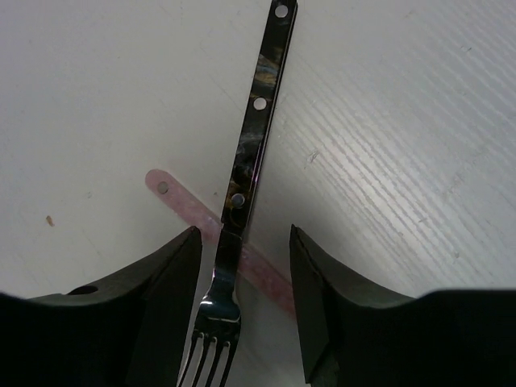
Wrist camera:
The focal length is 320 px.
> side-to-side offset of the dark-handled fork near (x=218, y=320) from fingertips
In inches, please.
left 0.5 in
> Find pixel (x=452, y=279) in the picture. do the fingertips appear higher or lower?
higher
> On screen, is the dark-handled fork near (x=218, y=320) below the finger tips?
yes
